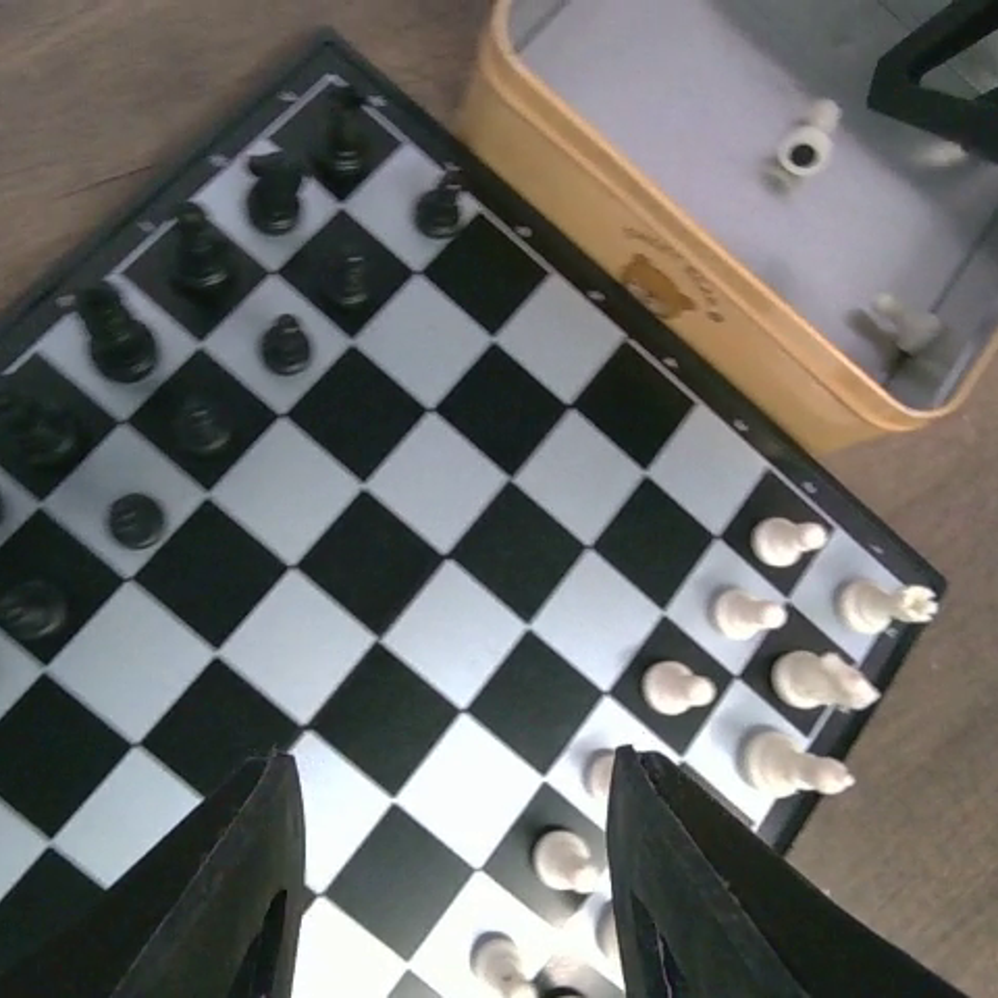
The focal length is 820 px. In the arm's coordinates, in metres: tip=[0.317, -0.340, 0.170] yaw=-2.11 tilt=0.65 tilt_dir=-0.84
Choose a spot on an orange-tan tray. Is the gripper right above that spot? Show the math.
Orange-tan tray: pixel (674, 271)
Going straight down, the gripper lands at: (352, 719)
Error right in the picture ~ 0.096 m
Error up in the picture ~ 0.133 m
Picture right, in the arm's axes = (cos(yaw), sin(yaw)) = (cos(-2.11), sin(-2.11)) = (-0.513, -0.858)
Picture up, in the arm's axes = (-sin(yaw), cos(yaw)) = (0.858, -0.513)
Move = error right * picture right + error up * picture up = 0.096 * (-0.513, -0.858) + 0.133 * (0.858, -0.513) = (0.065, -0.151) m
Goal = tip + move = (0.317, -0.340) + (0.065, -0.151) = (0.382, -0.491) m
Length of the move = sqrt(0.065**2 + (-0.151)**2) = 0.164 m
Lined up (within 0.02 m)? 0.164 >= 0.02, so no
